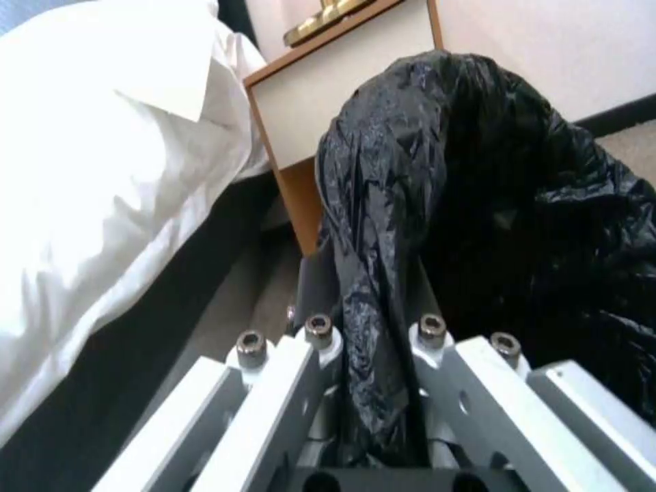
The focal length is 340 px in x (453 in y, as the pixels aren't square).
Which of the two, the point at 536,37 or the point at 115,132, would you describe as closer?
the point at 115,132

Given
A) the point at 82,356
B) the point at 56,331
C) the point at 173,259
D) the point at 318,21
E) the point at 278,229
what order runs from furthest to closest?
the point at 278,229
the point at 318,21
the point at 173,259
the point at 82,356
the point at 56,331

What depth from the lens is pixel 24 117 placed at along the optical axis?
1.209 ft

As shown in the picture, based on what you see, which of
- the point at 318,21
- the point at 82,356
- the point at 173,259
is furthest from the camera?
the point at 318,21

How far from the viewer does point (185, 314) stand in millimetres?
571

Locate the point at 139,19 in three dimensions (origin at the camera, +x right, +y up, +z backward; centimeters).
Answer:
(-27.1, 24.3, -46.7)

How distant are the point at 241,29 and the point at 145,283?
2.294ft

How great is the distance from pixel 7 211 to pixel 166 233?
18.1 centimetres

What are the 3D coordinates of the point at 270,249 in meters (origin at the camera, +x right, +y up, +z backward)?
(-0.214, -0.004, -1.175)

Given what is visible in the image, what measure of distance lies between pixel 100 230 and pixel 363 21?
482 millimetres

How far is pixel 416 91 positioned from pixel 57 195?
405 mm

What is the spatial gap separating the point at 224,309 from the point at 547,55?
0.90m

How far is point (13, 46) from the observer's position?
493 mm

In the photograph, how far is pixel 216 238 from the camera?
66.5 cm

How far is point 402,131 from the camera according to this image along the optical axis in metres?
0.12

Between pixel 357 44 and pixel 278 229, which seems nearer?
pixel 357 44

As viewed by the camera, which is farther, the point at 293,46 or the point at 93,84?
the point at 293,46

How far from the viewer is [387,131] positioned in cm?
12.2

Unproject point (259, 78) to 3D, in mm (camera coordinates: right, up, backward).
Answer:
(-145, 257, -671)

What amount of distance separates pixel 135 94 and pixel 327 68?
333mm

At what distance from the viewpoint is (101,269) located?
0.39 metres

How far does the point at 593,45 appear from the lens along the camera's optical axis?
0.78m

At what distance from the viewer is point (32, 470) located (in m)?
0.34
